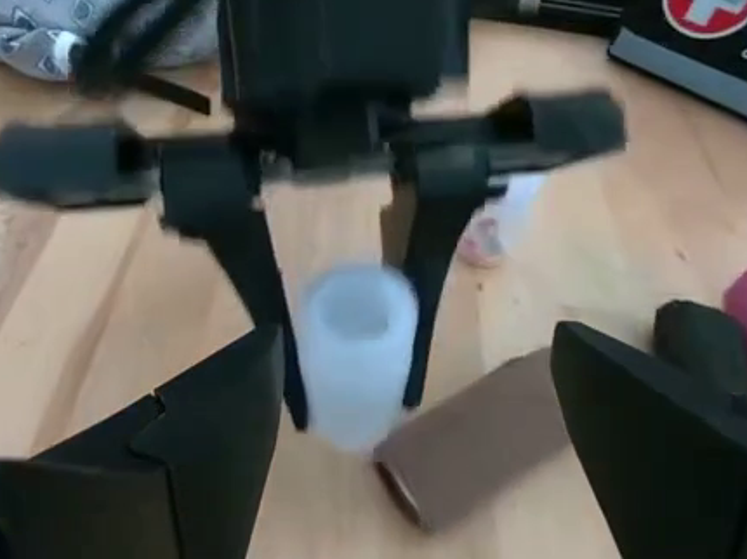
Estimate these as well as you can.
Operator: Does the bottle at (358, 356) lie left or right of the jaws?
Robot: Left.
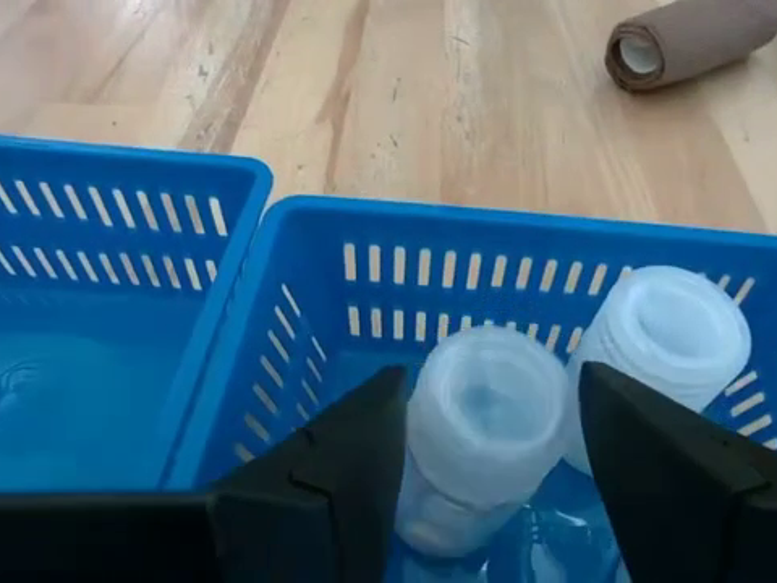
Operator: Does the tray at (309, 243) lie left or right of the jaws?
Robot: Left.
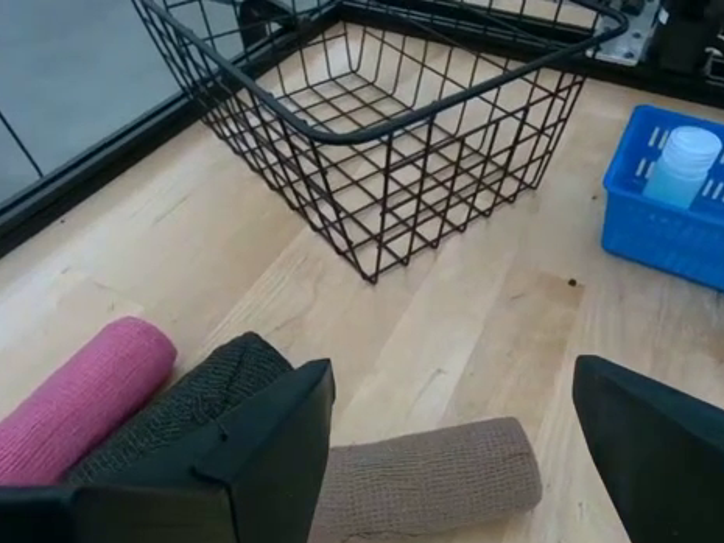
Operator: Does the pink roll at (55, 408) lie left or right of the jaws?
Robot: Left.
